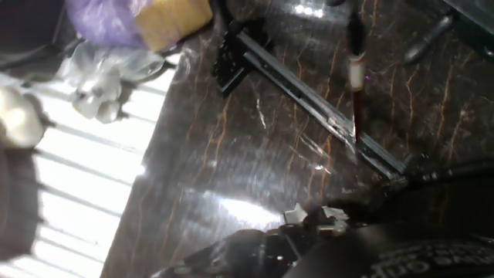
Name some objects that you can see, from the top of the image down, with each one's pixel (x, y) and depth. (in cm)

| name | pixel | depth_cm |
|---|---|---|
| purple plastic bag | [100, 22] | 44.2 |
| yellow sponge | [161, 24] | 44.6 |
| clear plastic bag | [156, 25] | 44.3 |
| clear plastic bag | [96, 73] | 45.5 |

